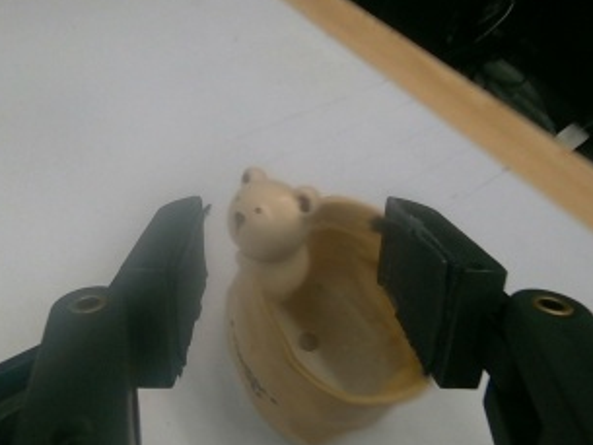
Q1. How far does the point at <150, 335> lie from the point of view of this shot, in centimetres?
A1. 7.4

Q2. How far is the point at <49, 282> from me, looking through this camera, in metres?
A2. 0.204

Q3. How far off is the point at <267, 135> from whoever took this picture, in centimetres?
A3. 29.8

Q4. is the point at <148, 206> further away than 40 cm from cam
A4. no

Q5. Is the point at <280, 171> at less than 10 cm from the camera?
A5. no

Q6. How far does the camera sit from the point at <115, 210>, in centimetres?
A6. 23.7

